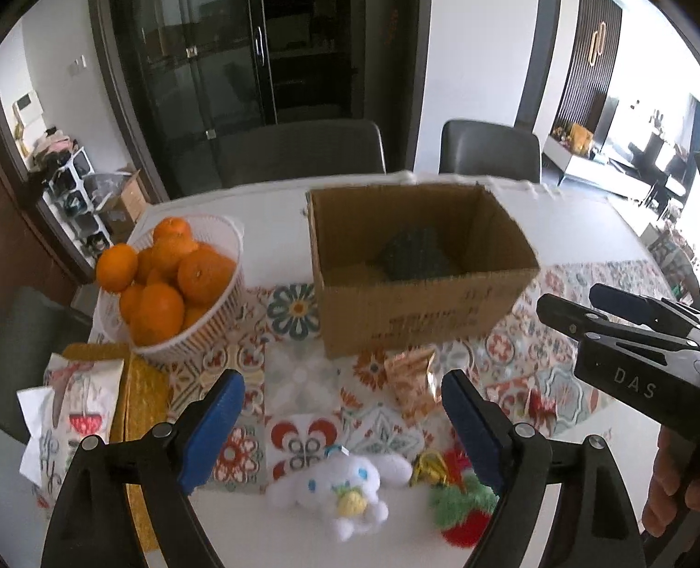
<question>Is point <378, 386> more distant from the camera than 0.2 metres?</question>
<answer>Yes.</answer>
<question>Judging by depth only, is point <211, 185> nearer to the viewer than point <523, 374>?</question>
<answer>No.</answer>
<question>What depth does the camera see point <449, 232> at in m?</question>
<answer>Point <449, 232> appears at a camera distance of 0.388 metres.</answer>
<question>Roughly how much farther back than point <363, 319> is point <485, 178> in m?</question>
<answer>How much farther point <485, 178> is than point <363, 319> from the camera: 0.347 metres.</answer>
